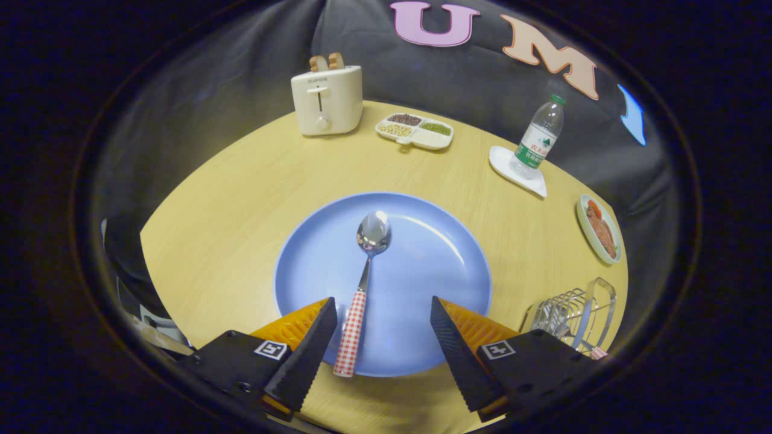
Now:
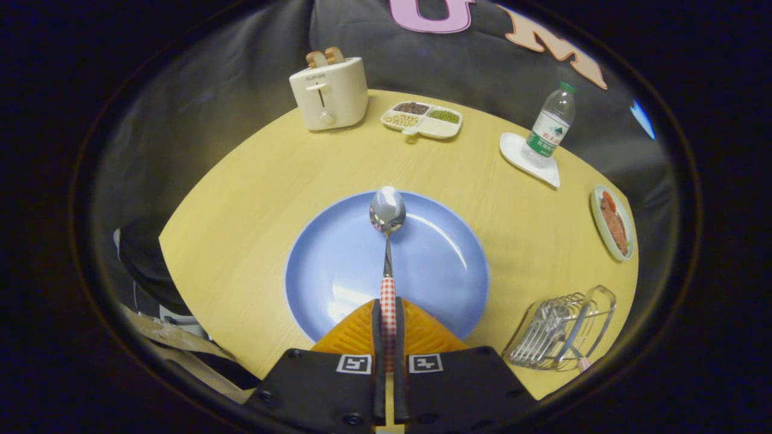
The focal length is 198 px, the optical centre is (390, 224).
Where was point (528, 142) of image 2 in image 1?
[516, 154]
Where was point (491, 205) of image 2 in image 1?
[483, 212]
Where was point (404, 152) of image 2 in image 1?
[397, 160]
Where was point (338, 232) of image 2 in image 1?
[331, 234]
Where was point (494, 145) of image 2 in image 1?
[484, 157]
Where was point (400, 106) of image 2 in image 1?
[394, 117]
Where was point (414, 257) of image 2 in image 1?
[411, 261]
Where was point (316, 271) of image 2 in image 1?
[308, 274]
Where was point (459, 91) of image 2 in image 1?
[451, 106]
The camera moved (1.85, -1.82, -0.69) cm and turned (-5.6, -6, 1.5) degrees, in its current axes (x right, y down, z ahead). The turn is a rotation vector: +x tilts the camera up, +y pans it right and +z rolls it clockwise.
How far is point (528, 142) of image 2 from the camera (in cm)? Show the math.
Same point in image 1: (516, 154)
Lens distortion: too large to triangulate
Depth by eye: about 28.5 cm
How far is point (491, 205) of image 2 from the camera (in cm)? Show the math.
Same point in image 1: (483, 212)
Lens distortion: too large to triangulate
Depth by eye: about 25.6 cm
